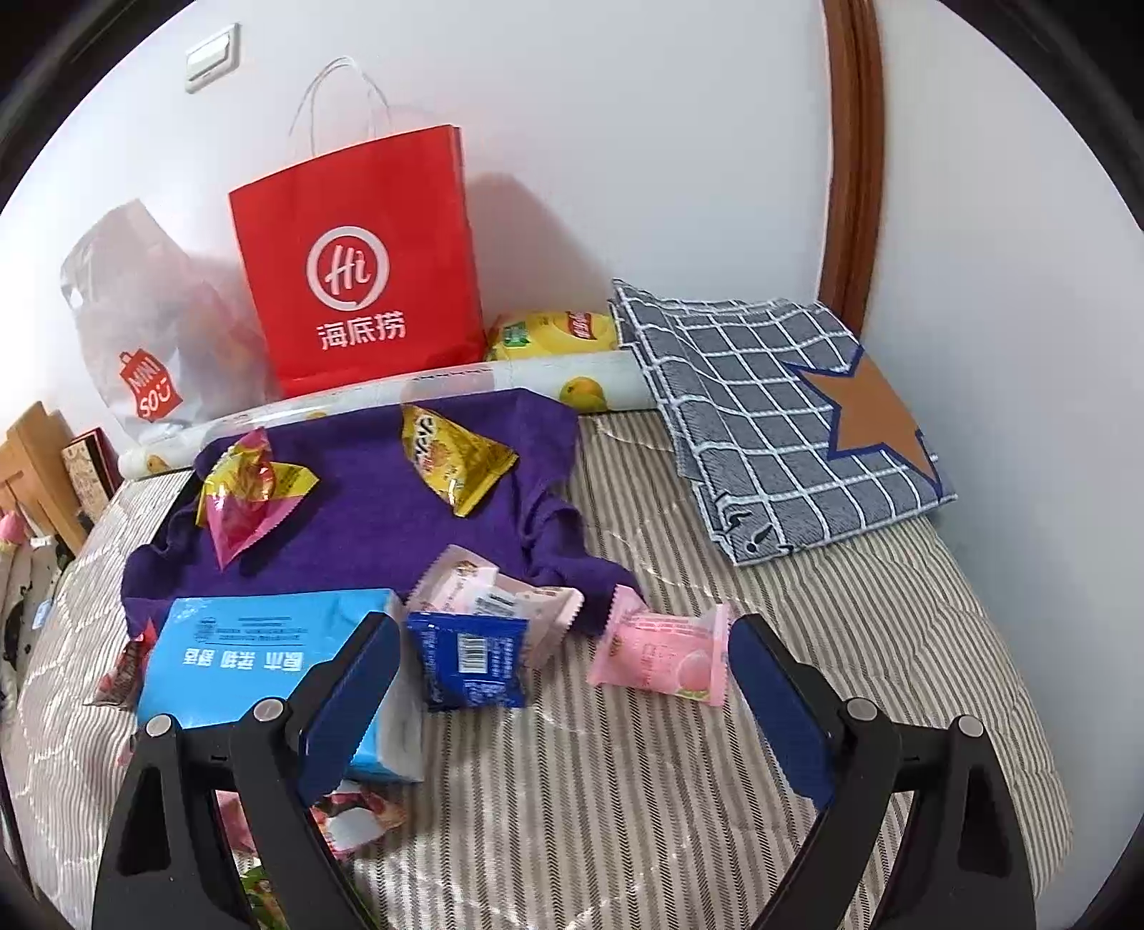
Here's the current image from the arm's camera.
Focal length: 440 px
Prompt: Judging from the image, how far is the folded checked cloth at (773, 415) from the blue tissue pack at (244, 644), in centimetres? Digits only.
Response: 39.7

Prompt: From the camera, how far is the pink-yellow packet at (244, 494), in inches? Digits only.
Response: 10.3

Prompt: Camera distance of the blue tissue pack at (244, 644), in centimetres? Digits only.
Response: 16.0

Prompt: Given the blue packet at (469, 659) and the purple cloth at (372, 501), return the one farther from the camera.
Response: purple cloth

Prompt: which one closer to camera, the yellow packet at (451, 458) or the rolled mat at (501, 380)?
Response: yellow packet

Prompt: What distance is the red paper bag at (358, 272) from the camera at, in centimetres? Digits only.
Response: 33.4

